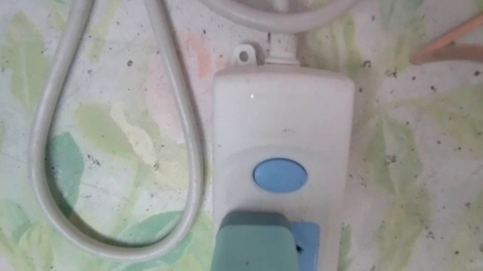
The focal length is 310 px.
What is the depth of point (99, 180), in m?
0.15
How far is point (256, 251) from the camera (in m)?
0.09
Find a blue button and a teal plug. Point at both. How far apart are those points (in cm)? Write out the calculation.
Blue button: pixel (279, 175), depth ≈ 11.3 cm
Teal plug: pixel (253, 263), depth ≈ 8.8 cm
Gap across the image ≈ 2.2 cm
Depth gap = 11.3 − 8.8 = 2.5 cm
Total distance = √(gap across the image² + depth gap²) = √(2.2² + 2.5²) = 3.3 cm
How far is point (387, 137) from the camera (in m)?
0.14
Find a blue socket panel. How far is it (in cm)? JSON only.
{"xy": [307, 254], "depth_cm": 12.2}
